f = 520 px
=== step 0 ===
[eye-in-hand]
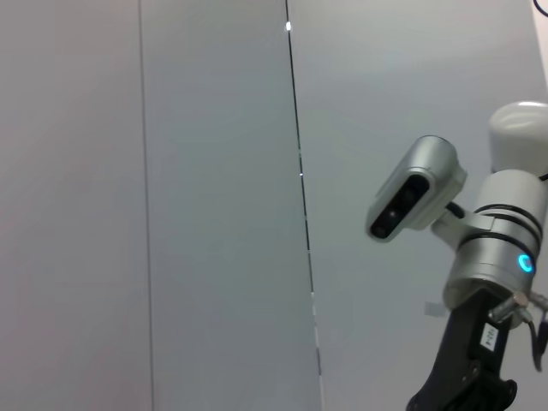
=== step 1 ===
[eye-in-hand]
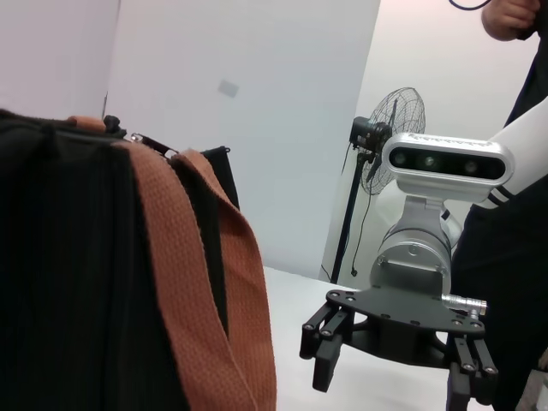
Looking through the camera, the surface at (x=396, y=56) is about 2336 mm away.
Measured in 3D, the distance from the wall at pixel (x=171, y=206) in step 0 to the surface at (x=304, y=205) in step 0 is 327 mm.
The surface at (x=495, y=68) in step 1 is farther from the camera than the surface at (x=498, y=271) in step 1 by 1192 mm.
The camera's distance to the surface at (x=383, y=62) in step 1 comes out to 2350 mm.
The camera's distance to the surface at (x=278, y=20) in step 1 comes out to 796 mm.
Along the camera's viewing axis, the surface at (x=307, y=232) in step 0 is 885 mm out.
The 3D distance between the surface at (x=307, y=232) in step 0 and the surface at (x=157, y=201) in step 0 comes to 354 mm.
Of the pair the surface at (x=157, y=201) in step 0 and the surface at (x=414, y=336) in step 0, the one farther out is the surface at (x=414, y=336) in step 0.
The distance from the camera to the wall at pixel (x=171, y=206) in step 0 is 610 mm.
